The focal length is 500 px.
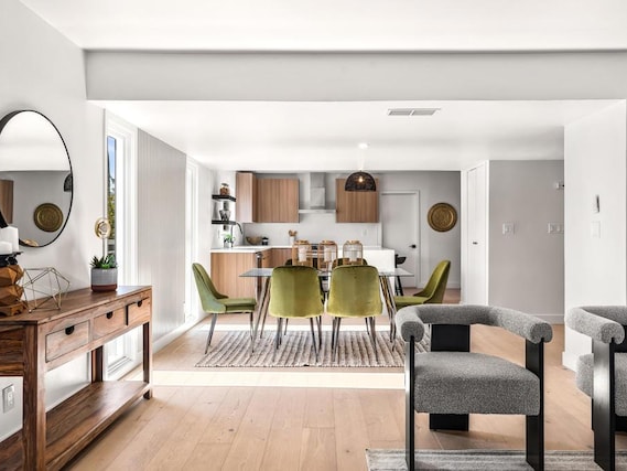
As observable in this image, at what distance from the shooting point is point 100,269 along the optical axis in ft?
10.2

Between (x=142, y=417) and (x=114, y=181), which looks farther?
(x=114, y=181)

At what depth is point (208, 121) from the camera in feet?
13.6

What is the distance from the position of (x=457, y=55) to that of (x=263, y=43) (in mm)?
1330

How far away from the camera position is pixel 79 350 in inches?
97.0

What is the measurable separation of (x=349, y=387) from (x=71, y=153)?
2504 mm

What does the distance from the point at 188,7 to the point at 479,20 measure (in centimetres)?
167

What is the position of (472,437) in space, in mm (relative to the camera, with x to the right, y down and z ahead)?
(879, 1116, 2724)

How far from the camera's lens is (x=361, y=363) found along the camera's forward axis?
4299mm

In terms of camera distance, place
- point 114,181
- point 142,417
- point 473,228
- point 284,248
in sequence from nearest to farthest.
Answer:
point 142,417 < point 114,181 < point 473,228 < point 284,248

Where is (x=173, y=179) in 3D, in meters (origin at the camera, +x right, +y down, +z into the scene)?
(-1.51, -0.61, 5.42)

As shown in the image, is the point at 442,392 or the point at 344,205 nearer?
the point at 442,392

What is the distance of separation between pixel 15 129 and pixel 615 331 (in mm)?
3085

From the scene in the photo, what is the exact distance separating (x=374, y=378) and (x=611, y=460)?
73.7 inches

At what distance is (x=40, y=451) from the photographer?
6.82 feet

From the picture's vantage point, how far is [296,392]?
140 inches

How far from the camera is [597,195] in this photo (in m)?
3.73

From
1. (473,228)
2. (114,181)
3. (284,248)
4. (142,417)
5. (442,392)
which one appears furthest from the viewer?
(284,248)

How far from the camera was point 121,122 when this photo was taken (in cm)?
405

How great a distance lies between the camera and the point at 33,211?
2763mm

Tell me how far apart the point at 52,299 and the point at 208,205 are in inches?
176

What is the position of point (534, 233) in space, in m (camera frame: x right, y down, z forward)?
(2.82, -0.03, 6.25)

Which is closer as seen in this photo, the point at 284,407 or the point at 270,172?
the point at 284,407
